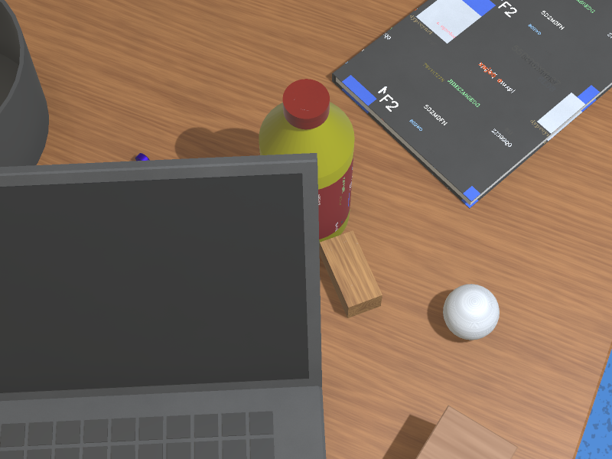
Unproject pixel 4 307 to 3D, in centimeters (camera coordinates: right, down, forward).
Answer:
(-19.2, 5.0, 70.8)

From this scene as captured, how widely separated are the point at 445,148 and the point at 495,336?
0.153 metres

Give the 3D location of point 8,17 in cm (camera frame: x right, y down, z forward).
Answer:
(-22.2, -15.8, 82.6)

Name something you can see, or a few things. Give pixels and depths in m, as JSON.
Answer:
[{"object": "ball", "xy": [471, 311], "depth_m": 0.771}]

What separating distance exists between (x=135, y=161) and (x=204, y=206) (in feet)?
0.161

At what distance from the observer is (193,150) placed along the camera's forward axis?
34.33 inches

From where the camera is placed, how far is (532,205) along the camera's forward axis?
84.9 cm

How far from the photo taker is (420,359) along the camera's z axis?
2.612 ft

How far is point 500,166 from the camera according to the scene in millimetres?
850

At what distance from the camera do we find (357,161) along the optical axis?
86.7 centimetres

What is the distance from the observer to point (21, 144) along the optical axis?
0.829m

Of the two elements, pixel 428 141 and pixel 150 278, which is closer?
pixel 150 278

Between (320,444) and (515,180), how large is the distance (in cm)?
26.0

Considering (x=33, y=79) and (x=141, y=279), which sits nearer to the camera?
(x=141, y=279)

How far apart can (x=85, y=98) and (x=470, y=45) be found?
31.4 cm

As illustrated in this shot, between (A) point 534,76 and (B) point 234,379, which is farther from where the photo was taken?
(A) point 534,76

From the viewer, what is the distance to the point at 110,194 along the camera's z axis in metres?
0.647

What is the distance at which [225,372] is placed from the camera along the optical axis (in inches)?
29.96
